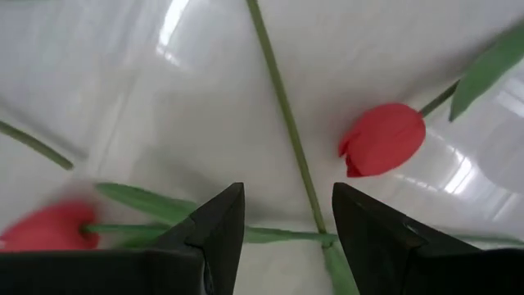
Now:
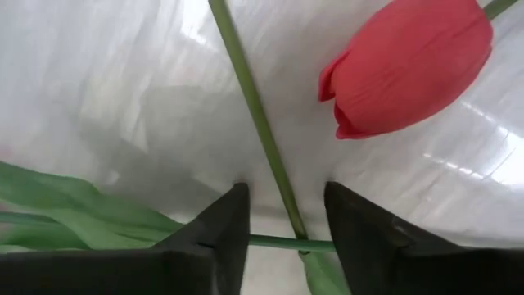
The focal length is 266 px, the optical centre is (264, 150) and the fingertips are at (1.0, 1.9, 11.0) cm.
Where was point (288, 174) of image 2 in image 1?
[314, 191]
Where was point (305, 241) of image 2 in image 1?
[326, 234]
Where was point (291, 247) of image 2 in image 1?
[316, 240]
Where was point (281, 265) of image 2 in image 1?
[306, 254]
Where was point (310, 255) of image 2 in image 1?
[332, 247]
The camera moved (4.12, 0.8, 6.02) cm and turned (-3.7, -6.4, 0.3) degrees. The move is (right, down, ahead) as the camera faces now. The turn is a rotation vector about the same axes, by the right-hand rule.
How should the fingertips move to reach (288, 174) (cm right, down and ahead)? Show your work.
Same point in image 1: (314, 191)
Lens distortion: small
With the camera's turn undone = (314, 191) rotated by (3.7, 6.4, -0.3) degrees = (345, 174)
Disparity in x = 345 - 288 = 57 px
Pixels from centre = 345 - 264 = 81 px
Depth = (focal length × move right - pixels from centre × move ahead) / disparity = (266 × 4.12 - 81 × 6.02) / 57 = (1095.92 - 487.62) / 57 = 608.3 / 57 = 10.7 cm
Right of the camera = (x - centre x) × depth / focal length = (288 - 264) × 10.7 / 266 = 1.0 cm
Down from the camera = (y - centre y) × depth / focal length = (174 - 150) × 10.7 / 266 = 1.0 cm
From the fingertips = (right, down, depth) - fingertips = (1.0, 1.0, 10.7) - (1.0, 1.9, 11.0) = (0.0, -0.9, -0.3) cm
If I closed now, would that point be between the fingertips? yes
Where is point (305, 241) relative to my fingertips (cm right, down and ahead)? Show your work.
Same point in image 1: (326, 234)
Lens distortion: small
With the camera's turn undone = (326, 234) rotated by (3.7, 6.4, -0.3) degrees = (357, 217)
Disparity in x = 357 - 305 = 52 px
Pixels from centre = 357 - 264 = 93 px
Depth = (focal length × move right - pixels from centre × move ahead) / disparity = (266 × 4.12 - 93 × 6.02) / 52 = (1095.92 - 559.86) / 52 = 536.06 / 52 = 10.3 cm
Right of the camera = (x - centre x) × depth / focal length = (305 - 264) × 10.3 / 266 = 1.6 cm
Down from the camera = (y - centre y) × depth / focal length = (241 - 150) × 10.3 / 266 = 3.5 cm
From the fingertips = (right, down, depth) - fingertips = (1.6, 3.5, 10.3) - (1.0, 1.9, 11.0) = (0.6, 1.6, -0.7) cm
If I closed now, would that point be between the fingertips? maybe
